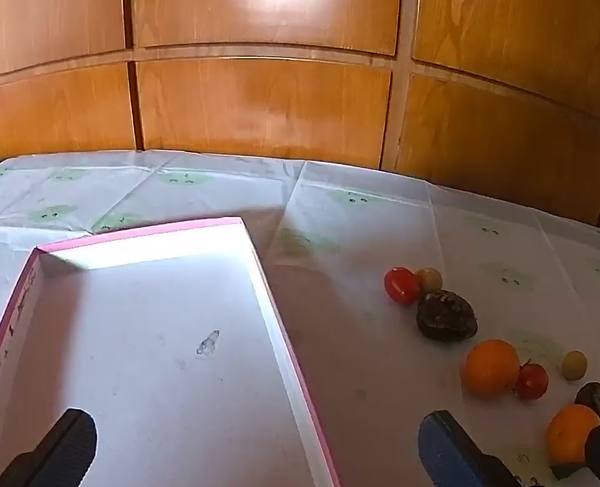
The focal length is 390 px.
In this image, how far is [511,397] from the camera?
0.229 meters

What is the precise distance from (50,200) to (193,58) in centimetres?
27.4

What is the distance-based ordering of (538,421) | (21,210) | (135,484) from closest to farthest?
(135,484) < (538,421) < (21,210)

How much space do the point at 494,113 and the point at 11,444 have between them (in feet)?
2.011

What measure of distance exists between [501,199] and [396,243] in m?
0.269

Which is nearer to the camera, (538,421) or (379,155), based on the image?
(538,421)

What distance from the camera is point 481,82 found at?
17.70 inches

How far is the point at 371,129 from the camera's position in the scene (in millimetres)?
515

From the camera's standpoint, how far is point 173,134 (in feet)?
1.823

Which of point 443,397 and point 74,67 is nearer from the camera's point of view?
point 443,397

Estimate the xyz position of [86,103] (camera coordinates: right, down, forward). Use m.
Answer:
(-0.339, -0.243, 0.540)

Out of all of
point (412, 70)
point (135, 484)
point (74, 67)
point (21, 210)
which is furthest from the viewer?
point (74, 67)

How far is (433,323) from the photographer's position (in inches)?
10.34

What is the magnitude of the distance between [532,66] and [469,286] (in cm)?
33.7

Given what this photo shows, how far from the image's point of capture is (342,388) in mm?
225

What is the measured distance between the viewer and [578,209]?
0.502m

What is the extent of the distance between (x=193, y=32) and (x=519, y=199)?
0.524m

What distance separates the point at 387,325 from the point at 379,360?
1.40 inches

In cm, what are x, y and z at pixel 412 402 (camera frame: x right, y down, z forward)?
(7.2, 9.6, 22.0)

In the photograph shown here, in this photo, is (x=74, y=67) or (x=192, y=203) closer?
(x=192, y=203)

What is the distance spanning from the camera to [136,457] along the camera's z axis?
0.548ft

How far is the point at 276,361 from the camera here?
0.768 ft

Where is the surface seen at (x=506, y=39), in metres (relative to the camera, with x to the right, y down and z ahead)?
(0.276, -0.276, 0.408)
